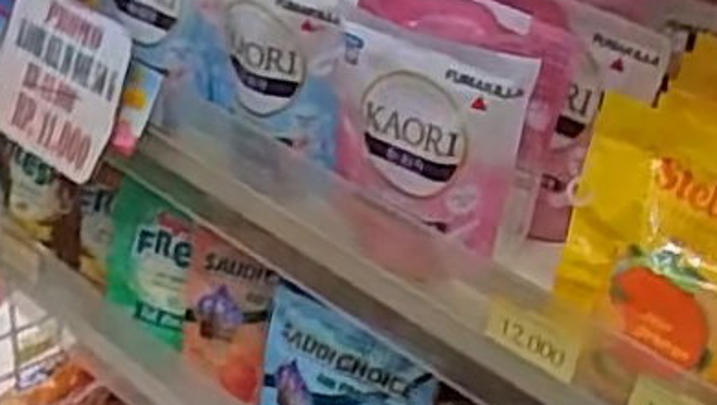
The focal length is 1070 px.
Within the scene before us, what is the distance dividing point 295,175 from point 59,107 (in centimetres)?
20.3

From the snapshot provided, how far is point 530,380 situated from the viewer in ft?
1.78

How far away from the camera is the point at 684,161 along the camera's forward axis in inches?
19.23

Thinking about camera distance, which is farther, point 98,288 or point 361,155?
point 98,288

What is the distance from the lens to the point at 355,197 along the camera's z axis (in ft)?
1.94

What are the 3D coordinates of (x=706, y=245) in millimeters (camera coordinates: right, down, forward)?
(160, 20, 495)

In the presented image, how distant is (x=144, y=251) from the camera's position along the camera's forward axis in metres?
0.82

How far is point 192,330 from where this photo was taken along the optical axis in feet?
2.58

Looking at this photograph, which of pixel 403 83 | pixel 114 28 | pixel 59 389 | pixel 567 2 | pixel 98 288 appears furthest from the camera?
pixel 59 389

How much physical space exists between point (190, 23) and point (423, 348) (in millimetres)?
253

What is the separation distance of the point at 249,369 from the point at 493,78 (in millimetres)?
333

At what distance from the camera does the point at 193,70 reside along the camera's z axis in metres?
0.69

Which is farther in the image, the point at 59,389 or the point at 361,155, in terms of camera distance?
the point at 59,389

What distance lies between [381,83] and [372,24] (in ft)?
0.10

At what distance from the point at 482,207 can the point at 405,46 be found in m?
0.09

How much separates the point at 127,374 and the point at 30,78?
24.7 centimetres

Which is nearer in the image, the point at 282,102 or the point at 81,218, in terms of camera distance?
the point at 282,102

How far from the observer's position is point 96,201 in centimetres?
84.6

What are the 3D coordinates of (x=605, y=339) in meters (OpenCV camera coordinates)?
(0.117, 0.065, 0.505)

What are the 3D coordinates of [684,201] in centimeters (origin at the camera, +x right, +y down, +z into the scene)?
(14.7, 0.0, 48.5)

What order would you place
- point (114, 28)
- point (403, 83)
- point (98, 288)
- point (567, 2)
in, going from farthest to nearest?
point (98, 288), point (114, 28), point (567, 2), point (403, 83)

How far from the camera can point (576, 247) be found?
1.729 ft

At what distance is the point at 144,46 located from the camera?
0.70m
